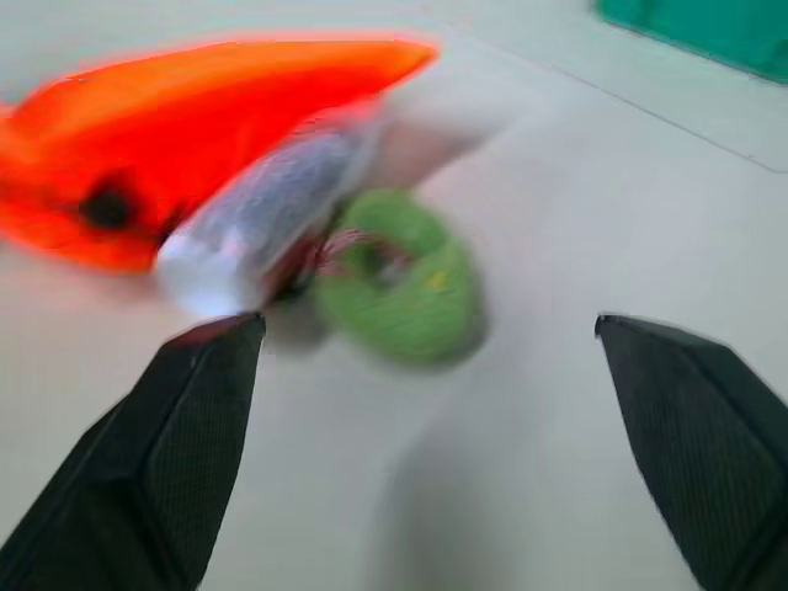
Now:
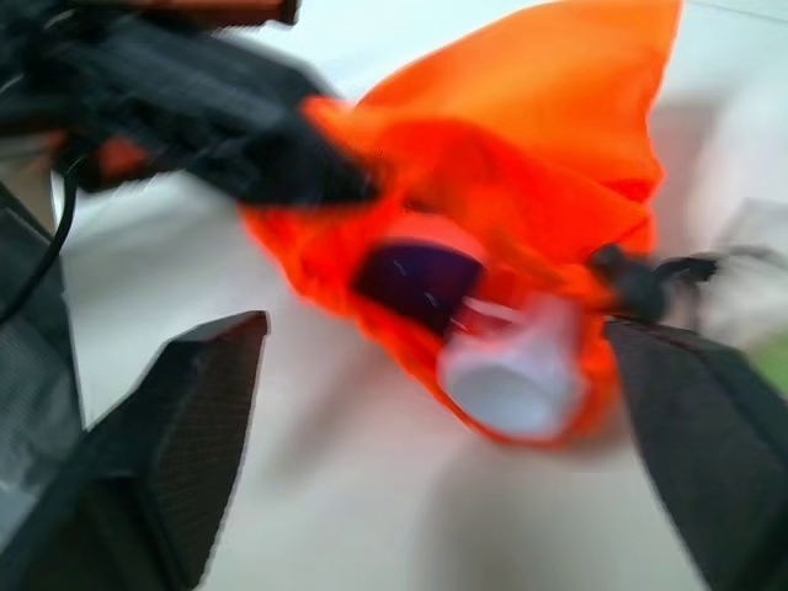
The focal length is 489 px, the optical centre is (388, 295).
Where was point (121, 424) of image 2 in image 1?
on the gripper
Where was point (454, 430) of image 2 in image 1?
hidden
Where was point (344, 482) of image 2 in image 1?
[49, 437]
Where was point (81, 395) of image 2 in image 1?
out of view
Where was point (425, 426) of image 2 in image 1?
hidden
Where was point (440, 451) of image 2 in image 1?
hidden
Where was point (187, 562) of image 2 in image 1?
on the gripper
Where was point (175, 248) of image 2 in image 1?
out of view
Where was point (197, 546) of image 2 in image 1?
on the gripper
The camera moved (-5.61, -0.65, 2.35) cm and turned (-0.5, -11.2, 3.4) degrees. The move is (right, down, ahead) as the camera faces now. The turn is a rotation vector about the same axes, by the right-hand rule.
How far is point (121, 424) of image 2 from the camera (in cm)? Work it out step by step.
Match in image 1: it moves with the camera, so can't triangulate
Depth by eye ≈ 6.0 cm
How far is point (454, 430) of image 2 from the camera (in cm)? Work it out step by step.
Match in image 1: hidden, so can't triangulate
Depth by eye ≈ 14.0 cm
